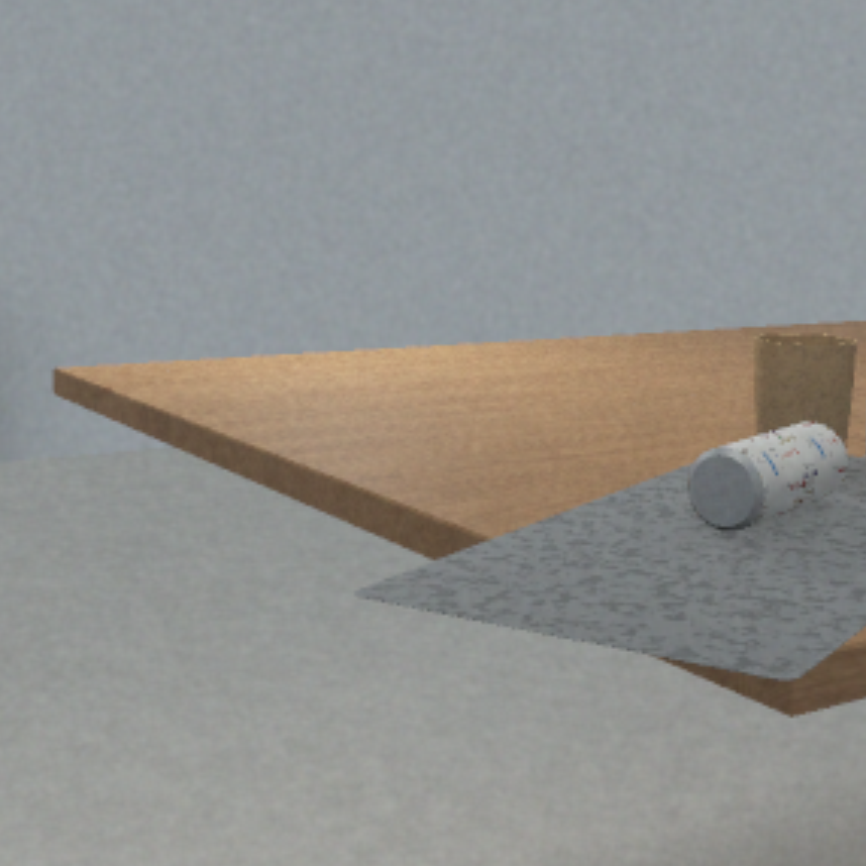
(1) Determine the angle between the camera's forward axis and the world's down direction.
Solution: 80 degrees.
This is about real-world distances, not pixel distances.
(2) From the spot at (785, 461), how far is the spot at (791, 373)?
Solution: 16.3 centimeters.
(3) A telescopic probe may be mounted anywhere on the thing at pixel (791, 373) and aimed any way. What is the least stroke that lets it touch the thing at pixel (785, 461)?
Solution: 5.9 centimeters.
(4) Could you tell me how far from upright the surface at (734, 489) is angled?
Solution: 0 degrees.
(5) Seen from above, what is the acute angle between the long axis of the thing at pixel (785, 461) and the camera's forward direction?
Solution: 39 degrees.
